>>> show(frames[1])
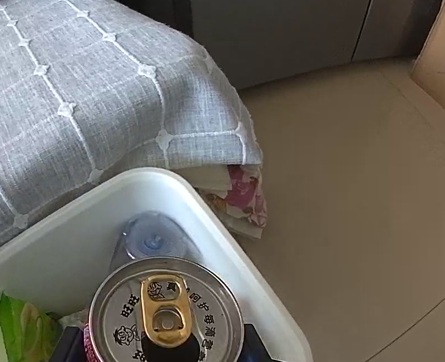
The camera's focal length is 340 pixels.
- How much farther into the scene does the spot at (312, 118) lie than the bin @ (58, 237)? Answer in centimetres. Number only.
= 44.2
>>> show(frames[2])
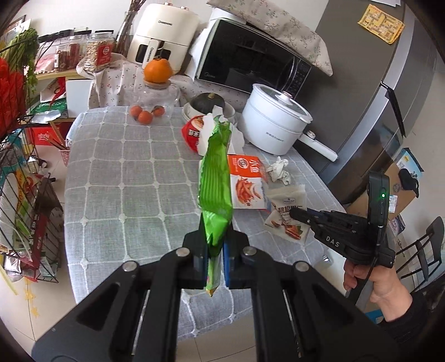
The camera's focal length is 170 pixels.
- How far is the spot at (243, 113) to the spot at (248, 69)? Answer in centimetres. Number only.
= 18.6
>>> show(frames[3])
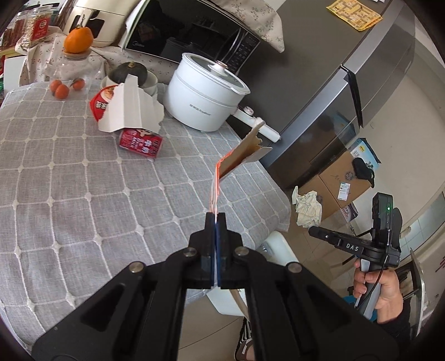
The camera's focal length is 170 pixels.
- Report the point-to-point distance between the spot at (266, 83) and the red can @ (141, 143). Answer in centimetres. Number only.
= 67.4
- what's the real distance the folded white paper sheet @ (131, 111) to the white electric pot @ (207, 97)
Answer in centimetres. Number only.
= 20.2
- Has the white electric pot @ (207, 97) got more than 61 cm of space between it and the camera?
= nope
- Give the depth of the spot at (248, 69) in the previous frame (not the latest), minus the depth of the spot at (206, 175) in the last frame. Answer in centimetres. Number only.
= 14.2
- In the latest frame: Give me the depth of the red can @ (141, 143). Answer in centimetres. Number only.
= 30.5
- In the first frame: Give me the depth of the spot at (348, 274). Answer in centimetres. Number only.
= 52.1
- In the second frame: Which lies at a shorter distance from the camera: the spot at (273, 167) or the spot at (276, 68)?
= spot at (273, 167)
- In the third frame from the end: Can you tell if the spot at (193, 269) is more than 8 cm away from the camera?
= yep
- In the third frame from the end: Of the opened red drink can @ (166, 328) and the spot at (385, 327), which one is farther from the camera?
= spot at (385, 327)
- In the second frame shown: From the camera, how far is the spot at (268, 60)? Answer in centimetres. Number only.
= 52.4
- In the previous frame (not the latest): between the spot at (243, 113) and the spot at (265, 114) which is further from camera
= spot at (243, 113)
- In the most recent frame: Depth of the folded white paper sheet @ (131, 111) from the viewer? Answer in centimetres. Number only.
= 30.2
